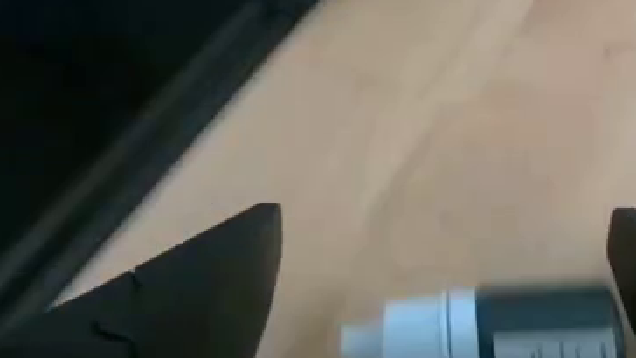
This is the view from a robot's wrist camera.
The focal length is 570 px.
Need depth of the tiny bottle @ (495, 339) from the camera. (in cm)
~9.5 cm
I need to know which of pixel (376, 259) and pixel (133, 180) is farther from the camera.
Pixel (133, 180)
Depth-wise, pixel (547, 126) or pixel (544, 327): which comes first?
Pixel (544, 327)
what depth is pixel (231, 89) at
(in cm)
~15.6 cm
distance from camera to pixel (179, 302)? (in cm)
~7.3 cm
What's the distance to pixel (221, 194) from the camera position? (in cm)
~14.1 cm
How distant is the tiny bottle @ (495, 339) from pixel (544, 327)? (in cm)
~0.8 cm
